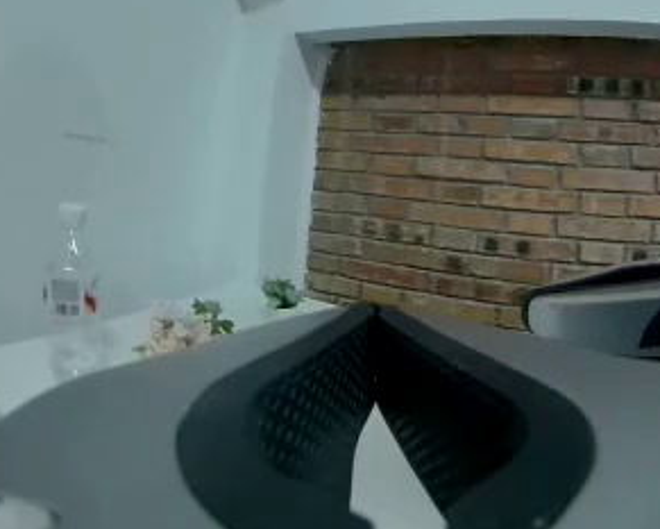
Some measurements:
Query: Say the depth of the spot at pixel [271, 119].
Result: Approximately 78.0 centimeters.
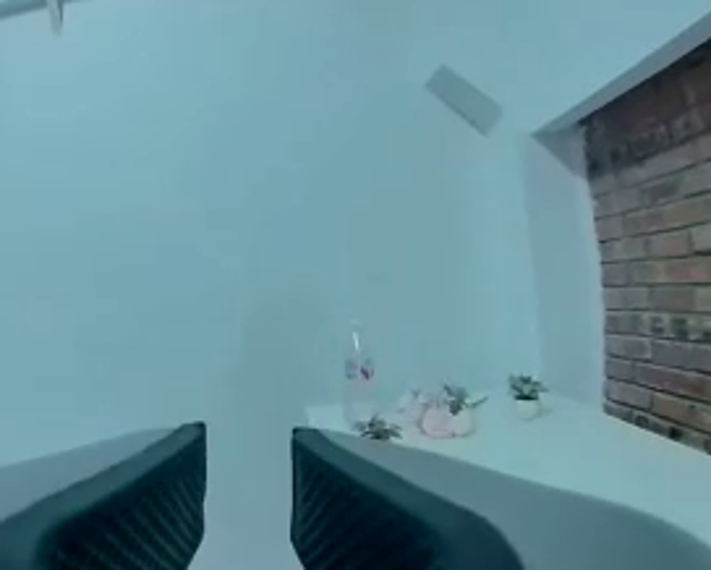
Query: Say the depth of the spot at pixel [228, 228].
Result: Approximately 104.5 centimeters.
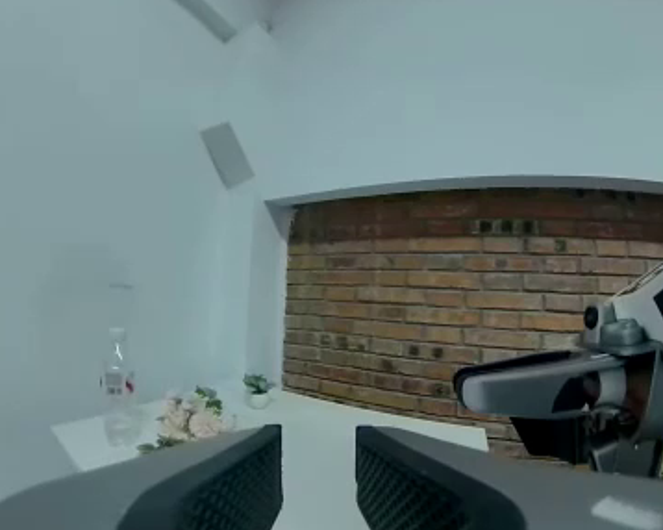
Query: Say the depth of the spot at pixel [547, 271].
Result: Approximately 74.7 centimeters.
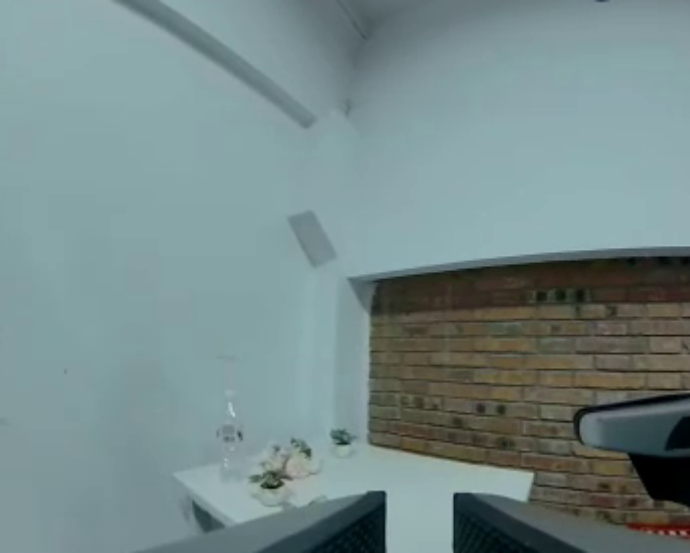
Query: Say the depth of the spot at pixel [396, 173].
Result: Approximately 126.1 centimeters.
